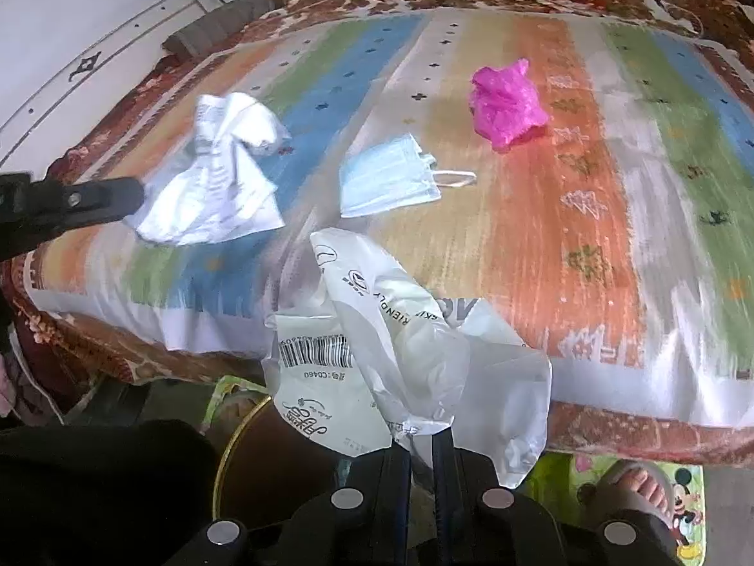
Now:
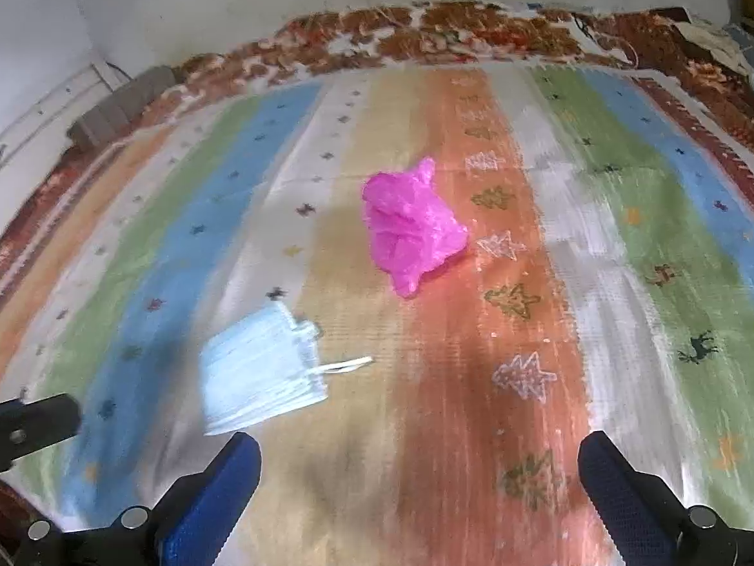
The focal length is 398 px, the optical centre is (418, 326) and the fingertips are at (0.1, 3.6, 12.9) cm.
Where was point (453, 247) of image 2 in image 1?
[538, 119]
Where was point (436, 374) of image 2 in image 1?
[520, 193]
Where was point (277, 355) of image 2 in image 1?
[408, 165]
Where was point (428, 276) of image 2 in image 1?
[517, 140]
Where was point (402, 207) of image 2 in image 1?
[504, 86]
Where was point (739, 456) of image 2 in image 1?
[746, 295]
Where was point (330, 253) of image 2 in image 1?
[440, 124]
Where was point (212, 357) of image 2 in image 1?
[351, 168]
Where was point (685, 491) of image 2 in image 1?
[701, 300]
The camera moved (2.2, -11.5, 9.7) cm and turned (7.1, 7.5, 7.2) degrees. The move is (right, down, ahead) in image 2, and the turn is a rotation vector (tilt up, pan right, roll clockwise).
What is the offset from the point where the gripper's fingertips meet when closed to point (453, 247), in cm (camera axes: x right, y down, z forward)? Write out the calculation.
In image 1: (538, 119)
Lens distortion: too large to triangulate
Depth ≈ 29.5 cm
Right of the camera = (x − centre x) × depth / focal length = (453 − 418) × 29.5 / 398 = 2.6 cm
Down from the camera = (y − centre y) × depth / focal length = (247 − 326) × 29.5 / 398 = -5.9 cm
Offset = (right, down, depth) − fingertips = (2.6, -5.9, 29.5) − (0.1, 3.6, 12.9) = (2.5, -9.5, 16.6) cm
If I closed now, would that point be between the fingertips? no
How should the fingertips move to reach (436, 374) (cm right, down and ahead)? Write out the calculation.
In image 1: (520, 193)
Lens distortion: too large to triangulate
Depth ≈ 25.9 cm
Right of the camera = (x − centre x) × depth / focal length = (436 − 418) × 25.9 / 398 = 1.2 cm
Down from the camera = (y − centre y) × depth / focal length = (374 − 326) × 25.9 / 398 = 3.1 cm
Offset = (right, down, depth) − fingertips = (1.2, 3.1, 25.9) − (0.1, 3.6, 12.9) = (1.1, -0.5, 13.0) cm
If I closed now, would that point be between the fingertips? no
